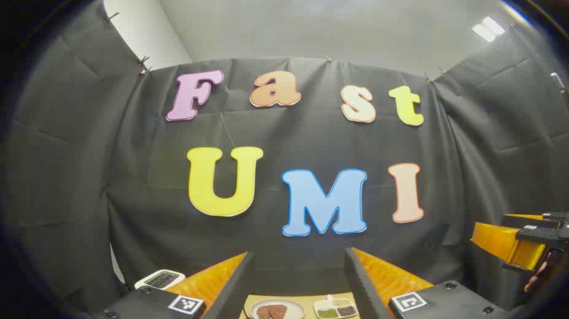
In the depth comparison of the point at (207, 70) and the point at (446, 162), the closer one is the point at (446, 162).
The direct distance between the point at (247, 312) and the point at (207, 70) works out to 138.7 cm.
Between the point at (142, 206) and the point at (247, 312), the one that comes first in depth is the point at (247, 312).
